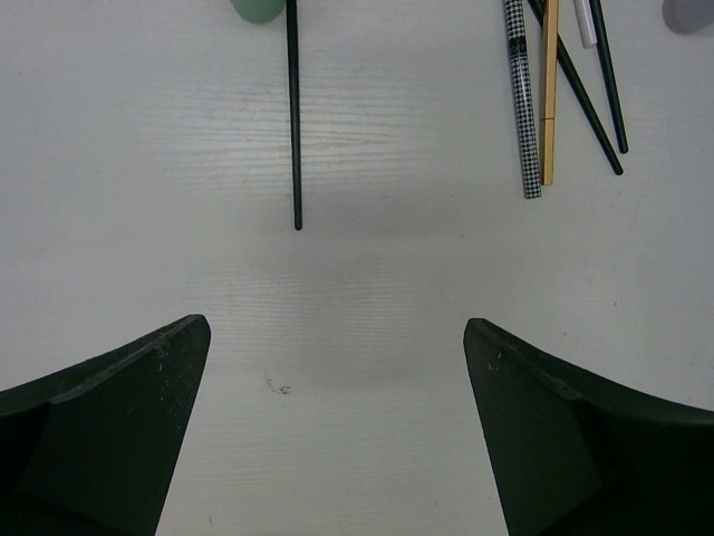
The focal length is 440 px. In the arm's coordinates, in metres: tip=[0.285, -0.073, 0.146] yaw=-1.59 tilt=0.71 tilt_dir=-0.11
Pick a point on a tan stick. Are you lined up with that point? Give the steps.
Tan stick: at (549, 89)
Going straight down, the gripper lands at: (327, 265)
Error right in the image ≈ 0.130 m
Error up in the image ≈ 0.107 m
Image right, in the arm's axes = (cos(yaw), sin(yaw)) = (cos(-1.59), sin(-1.59)) = (-0.019, -1.000)
Image up, in the arm's axes = (-sin(yaw), cos(yaw)) = (1.000, -0.019)
Move = error right × image right + error up × image up = 0.130 × (-0.019, -1.000) + 0.107 × (1.000, -0.019) = (0.105, -0.132) m
Target = tip + move = (0.285, -0.073) + (0.105, -0.132) = (0.390, -0.205) m
Distance to move = √(0.105² + (-0.132)²) = 0.169 m
Lined up (within 0.02 m)? 0.169 ≥ 0.02, so no
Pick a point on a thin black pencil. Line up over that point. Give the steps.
Thin black pencil: at (295, 112)
Going straight down, the gripper lands at: (327, 265)
Error right in the image ≈ -0.019 m
Error up in the image ≈ 0.092 m
Image right, in the arm's axes = (cos(yaw), sin(yaw)) = (cos(-1.59), sin(-1.59)) = (-0.019, -1.000)
Image up, in the arm's axes = (-sin(yaw), cos(yaw)) = (1.000, -0.019)
Move = error right × image right + error up × image up = -0.019 × (-0.019, -1.000) + 0.092 × (1.000, -0.019) = (0.092, 0.017) m
Target = tip + move = (0.285, -0.073) + (0.092, 0.017) = (0.377, -0.056) m
Distance to move = √(0.092² + 0.017²) = 0.094 m
Lined up before the move (within 0.02 m)? 0.094 ≥ 0.02, so no
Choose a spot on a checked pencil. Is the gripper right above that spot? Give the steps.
Checked pencil: at (517, 101)
Going straight down, the gripper lands at: (327, 265)
Error right in the image ≈ 0.113 m
Error up in the image ≈ 0.100 m
Image right, in the arm's axes = (cos(yaw), sin(yaw)) = (cos(-1.59), sin(-1.59)) = (-0.019, -1.000)
Image up, in the arm's axes = (-sin(yaw), cos(yaw)) = (1.000, -0.019)
Move = error right × image right + error up × image up = 0.113 × (-0.019, -1.000) + 0.100 × (1.000, -0.019) = (0.098, -0.115) m
Target = tip + move = (0.285, -0.073) + (0.098, -0.115) = (0.383, -0.188) m
Distance to move = √(0.098² + (-0.115)²) = 0.151 m
Lined up (within 0.02 m)? 0.151 ≥ 0.02, so no
